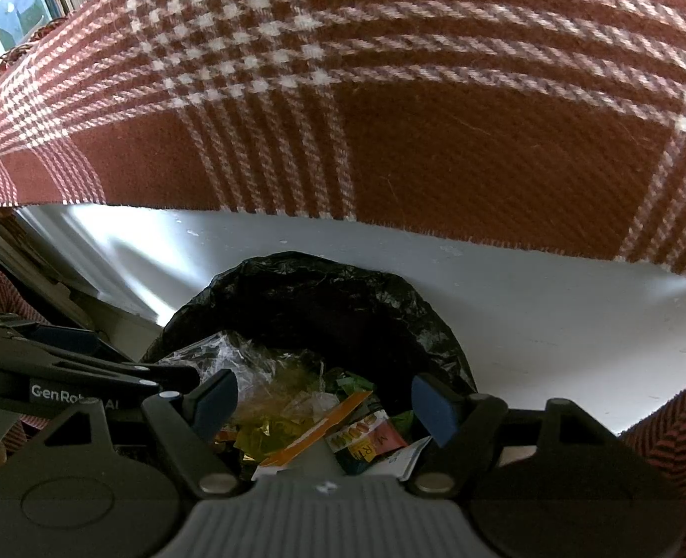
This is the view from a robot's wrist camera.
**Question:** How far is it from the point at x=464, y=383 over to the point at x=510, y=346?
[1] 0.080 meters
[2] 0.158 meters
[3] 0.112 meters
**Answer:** 1

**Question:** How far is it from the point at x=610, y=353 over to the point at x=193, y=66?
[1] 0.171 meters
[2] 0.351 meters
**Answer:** 2

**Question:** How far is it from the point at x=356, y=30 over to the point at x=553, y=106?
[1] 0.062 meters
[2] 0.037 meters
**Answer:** 1

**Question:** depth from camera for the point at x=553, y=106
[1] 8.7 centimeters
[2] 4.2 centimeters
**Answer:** 1

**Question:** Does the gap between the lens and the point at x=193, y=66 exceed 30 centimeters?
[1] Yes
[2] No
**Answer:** 2

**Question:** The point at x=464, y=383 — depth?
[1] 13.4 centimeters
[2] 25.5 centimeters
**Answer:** 2

